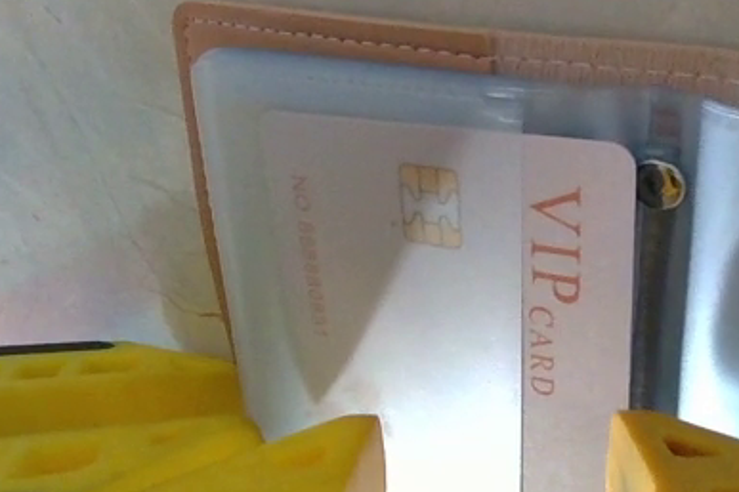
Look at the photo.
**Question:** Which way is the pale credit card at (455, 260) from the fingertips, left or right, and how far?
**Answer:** left 0.5 cm

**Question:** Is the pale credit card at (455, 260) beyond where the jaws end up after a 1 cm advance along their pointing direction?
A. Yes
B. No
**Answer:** A

